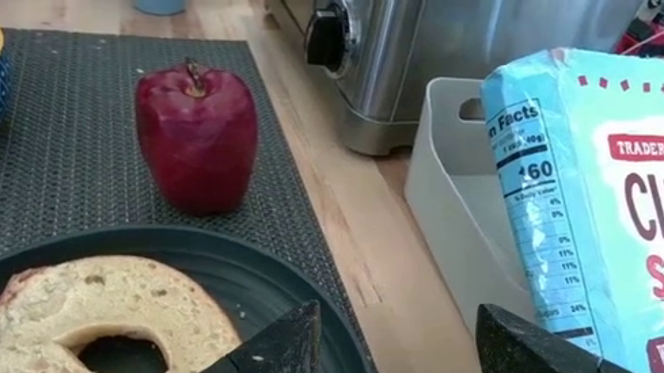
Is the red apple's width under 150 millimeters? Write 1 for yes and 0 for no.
1
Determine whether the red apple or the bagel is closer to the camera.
Between the red apple and the bagel, the one that comes first in depth is the bagel.
